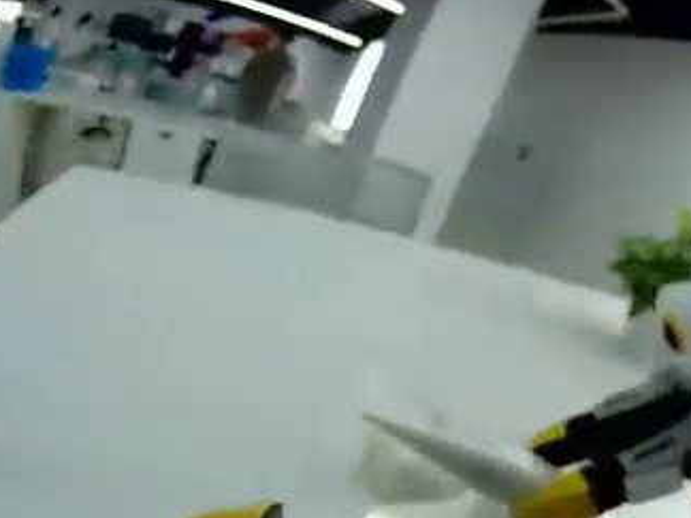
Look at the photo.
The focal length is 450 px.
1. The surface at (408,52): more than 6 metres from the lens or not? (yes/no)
No
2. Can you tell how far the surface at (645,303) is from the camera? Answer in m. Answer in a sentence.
The estimated depth of the surface at (645,303) from the camera is 0.841 metres.
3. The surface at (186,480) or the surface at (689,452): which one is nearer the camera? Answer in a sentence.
For the surface at (186,480) versus the surface at (689,452), closer to the camera is the surface at (689,452).
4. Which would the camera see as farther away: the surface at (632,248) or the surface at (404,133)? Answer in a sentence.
Measured from the camera, the farther of the surface at (632,248) and the surface at (404,133) is the surface at (404,133).
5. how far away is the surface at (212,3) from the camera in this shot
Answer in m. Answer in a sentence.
Measured from the camera, the surface at (212,3) is 4.129 metres away.
